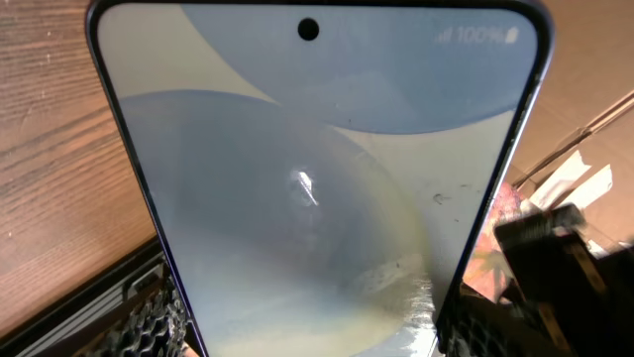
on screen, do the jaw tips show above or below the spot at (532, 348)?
above

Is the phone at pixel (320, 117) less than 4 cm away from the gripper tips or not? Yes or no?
no

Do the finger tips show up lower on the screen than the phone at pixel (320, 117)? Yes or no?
yes

